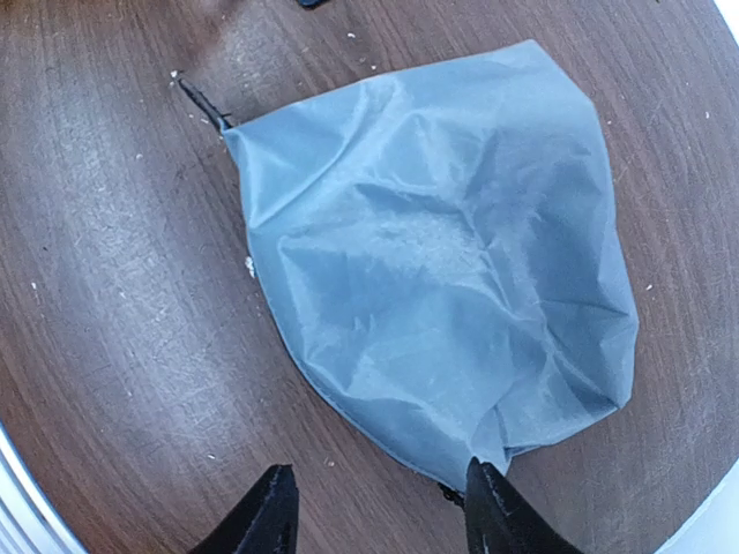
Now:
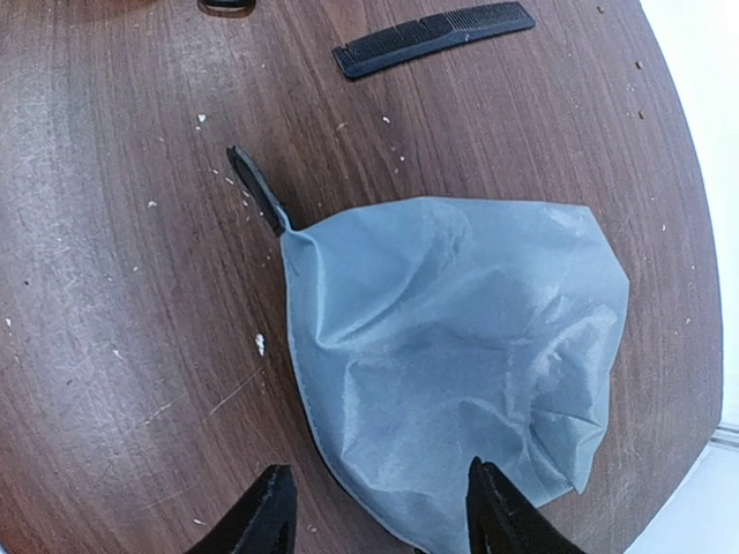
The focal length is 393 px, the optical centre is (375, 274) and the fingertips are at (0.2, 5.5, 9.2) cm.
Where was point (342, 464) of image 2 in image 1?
[310, 369]
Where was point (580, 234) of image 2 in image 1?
[523, 66]
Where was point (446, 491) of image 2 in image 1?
[439, 400]
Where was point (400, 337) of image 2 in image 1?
[333, 207]
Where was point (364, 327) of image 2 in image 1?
[295, 202]
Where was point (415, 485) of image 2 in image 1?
[398, 392]
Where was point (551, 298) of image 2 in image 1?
[492, 134]
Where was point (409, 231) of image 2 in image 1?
[345, 109]
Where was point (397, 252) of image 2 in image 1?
[332, 130]
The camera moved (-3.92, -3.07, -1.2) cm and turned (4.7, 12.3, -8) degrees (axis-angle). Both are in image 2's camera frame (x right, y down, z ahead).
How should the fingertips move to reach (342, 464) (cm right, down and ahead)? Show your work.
Match in image 1: (310, 369)
Lens distortion: large, but it has little effect on this depth
With the camera's turn undone = (310, 369) rotated by (-4.7, -12.3, 8) degrees = (200, 394)
Parallax in x = 200 - 342 = -142 px
Pixels from centre = 200 - 375 = -175 px
Depth = (focal length × move right - pixels from centre × move ahead) / parallax = (393 × (-3.92) - (-175) × (-1.2)) / (-142) = (-1540.56 - 210) / (-142) = -1750.56 / (-142) = 12.3 cm
Right of the camera ≈ -1.1 cm
Down from the camera ≈ 6.5 cm
Offset = (right, down, depth) - fingertips = (-1.1, 6.5, 12.3) - (0.2, 5.5, 9.2) = (-1.3, 1.0, 3.1) cm
Between the fingers? no
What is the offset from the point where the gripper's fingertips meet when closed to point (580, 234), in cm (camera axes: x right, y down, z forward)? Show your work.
Match in image 1: (523, 66)
Lens distortion: large, but it has little effect on this depth
With the camera's turn undone = (523, 66) rotated by (-4.7, -12.3, 8) degrees = (452, 131)
Parallax in x = 452 - 580 = -128 px
Pixels from centre = 452 - 375 = 77 px
Depth = (focal length × move right - pixels from centre × move ahead) / parallax = (393 × (-3.92) - 77 × (-1.2)) / (-128) = (-1540.56 - (-92.4)) / (-128) = -1448.16 / (-128) = 11.3 cm
Right of the camera ≈ 6.5 cm
Down from the camera ≈ -1.3 cm
Offset = (right, down, depth) - fingertips = (6.5, -1.3, 11.3) - (0.2, 5.5, 9.2) = (6.3, -6.8, 2.1) cm
Between the fingers? no
